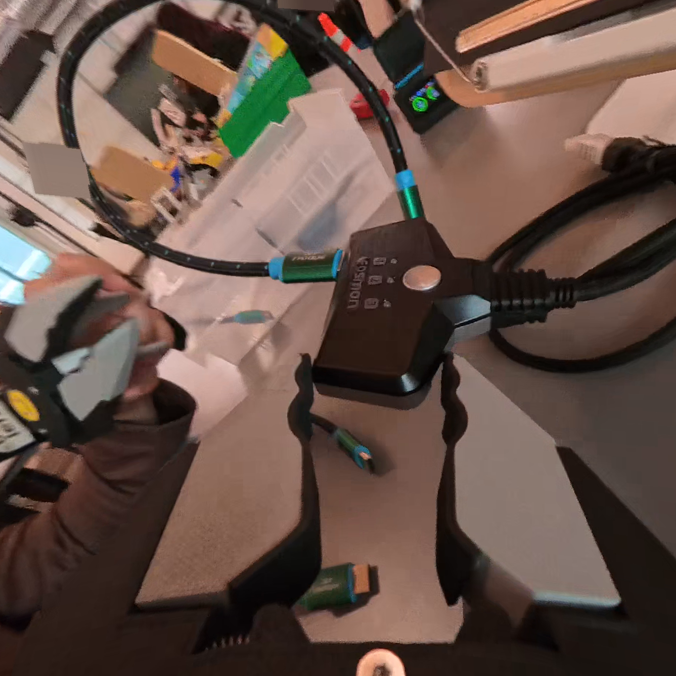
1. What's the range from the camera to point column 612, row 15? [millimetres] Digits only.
167
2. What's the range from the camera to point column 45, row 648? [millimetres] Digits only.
54
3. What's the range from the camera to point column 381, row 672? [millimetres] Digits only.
46
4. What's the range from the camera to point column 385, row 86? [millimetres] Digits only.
726
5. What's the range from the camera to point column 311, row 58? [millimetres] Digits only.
3164
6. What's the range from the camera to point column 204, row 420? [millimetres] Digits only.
462
